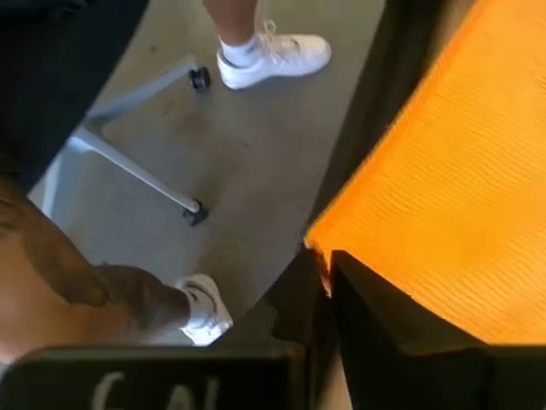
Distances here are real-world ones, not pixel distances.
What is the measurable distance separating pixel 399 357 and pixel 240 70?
942mm

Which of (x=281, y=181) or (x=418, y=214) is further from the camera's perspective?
(x=281, y=181)

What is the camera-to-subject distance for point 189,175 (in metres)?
0.952

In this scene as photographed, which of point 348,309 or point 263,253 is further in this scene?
point 263,253

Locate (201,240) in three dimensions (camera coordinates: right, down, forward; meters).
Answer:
(-0.170, 0.087, 0.909)

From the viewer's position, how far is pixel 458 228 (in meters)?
0.114

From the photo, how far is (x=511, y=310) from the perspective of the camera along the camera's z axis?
0.354 ft

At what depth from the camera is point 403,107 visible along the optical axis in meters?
0.132

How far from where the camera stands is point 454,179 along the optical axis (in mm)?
117

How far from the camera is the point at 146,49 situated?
112.6cm

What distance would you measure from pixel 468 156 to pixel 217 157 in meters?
0.864

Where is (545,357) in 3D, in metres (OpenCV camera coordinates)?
(0.026, 0.014, 0.033)

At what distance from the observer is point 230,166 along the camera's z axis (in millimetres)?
940

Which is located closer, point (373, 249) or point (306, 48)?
point (373, 249)

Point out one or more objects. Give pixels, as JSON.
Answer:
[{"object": "tattooed limb", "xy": [59, 273]}]

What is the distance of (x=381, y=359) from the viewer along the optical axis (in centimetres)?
6.9
